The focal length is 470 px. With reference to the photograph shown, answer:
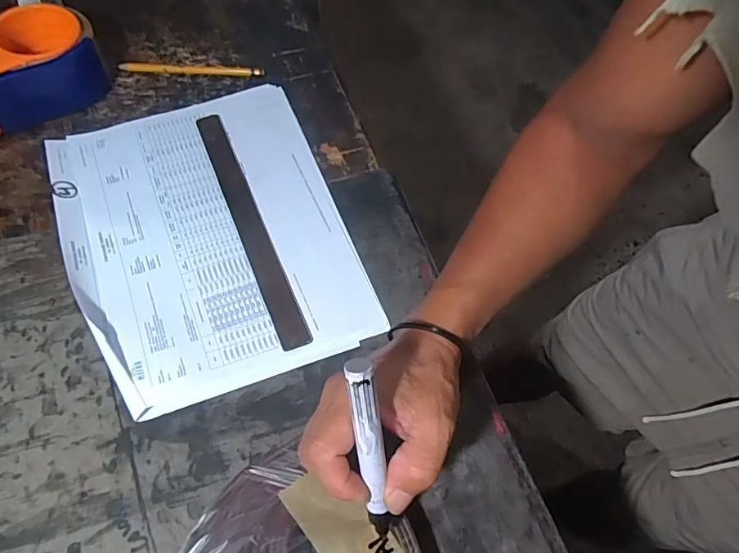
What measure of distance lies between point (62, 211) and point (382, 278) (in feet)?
0.952

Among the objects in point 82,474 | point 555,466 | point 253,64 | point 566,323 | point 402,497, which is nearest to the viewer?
point 402,497

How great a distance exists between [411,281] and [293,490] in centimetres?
19.5

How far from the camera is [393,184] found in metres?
0.454

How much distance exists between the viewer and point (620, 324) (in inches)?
23.12

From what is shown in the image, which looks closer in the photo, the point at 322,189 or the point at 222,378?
the point at 222,378

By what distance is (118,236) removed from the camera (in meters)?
0.399

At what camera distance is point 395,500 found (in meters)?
0.255

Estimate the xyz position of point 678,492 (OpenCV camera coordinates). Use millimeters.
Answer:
(337, 238, 522)

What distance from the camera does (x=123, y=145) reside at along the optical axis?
0.452 metres

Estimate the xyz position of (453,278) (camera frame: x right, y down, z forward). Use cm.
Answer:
(5.7, 0.2, 32.6)

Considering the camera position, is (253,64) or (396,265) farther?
(253,64)

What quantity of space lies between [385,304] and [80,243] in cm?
26.8

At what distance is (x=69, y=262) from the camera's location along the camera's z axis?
0.380 m

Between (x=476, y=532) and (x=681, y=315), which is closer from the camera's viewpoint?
(x=476, y=532)

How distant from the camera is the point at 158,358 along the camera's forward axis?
346 mm

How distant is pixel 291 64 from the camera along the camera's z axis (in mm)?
524

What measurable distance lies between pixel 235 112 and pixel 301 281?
211mm

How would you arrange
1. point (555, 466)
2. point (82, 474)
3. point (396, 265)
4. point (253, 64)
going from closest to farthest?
1. point (82, 474)
2. point (396, 265)
3. point (253, 64)
4. point (555, 466)

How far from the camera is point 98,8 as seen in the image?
54.5 centimetres

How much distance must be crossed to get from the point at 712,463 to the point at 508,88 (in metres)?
1.562

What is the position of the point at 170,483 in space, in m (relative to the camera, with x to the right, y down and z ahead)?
(-0.141, 0.147, 0.314)

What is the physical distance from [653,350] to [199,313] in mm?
502
